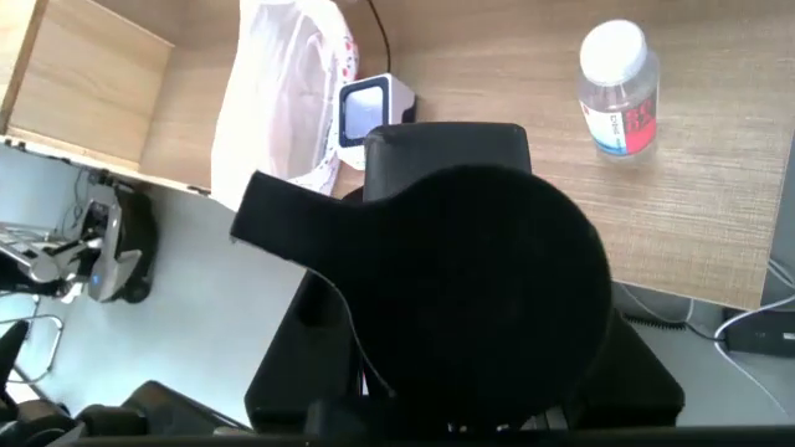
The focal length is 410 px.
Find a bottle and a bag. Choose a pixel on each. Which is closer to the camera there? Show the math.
Bottle: at (619, 62), depth ≈ 27.5 cm
Bag: at (296, 57), depth ≈ 69.3 cm
Depths: 27.5 < 69.3
Closer to the camera: bottle
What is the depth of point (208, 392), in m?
1.73
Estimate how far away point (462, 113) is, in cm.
54.8
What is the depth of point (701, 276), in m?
0.39
